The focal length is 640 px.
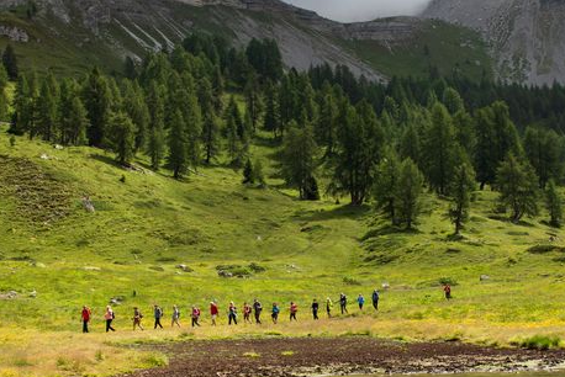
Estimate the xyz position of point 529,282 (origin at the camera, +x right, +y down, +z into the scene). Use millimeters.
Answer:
(27184, 10443, 70209)

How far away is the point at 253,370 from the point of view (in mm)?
33821

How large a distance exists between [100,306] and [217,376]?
1278 inches

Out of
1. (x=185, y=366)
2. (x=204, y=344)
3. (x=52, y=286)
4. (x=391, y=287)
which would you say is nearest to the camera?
(x=185, y=366)

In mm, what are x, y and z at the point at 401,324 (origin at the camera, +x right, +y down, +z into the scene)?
(9391, 10819, 50341)

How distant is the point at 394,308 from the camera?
206 feet

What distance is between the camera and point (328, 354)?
39634 millimetres

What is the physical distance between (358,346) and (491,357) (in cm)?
1031

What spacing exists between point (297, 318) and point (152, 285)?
17229 mm

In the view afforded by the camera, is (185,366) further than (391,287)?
No

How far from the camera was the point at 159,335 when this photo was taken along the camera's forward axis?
50.1 meters

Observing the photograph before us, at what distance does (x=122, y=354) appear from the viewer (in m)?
36.9

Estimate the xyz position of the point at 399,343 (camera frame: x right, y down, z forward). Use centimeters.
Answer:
(811, 1083, 4439)

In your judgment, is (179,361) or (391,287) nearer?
(179,361)

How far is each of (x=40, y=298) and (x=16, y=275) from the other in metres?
7.56

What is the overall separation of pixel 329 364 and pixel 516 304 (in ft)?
83.7

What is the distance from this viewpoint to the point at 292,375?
105 feet

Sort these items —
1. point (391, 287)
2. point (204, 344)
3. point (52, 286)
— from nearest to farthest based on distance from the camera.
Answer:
point (204, 344)
point (52, 286)
point (391, 287)

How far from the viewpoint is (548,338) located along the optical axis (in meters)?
37.8

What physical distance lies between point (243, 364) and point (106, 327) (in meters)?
18.2

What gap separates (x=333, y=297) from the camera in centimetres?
7383

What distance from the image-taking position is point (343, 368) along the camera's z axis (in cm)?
3370

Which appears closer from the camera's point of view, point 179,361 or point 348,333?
point 179,361
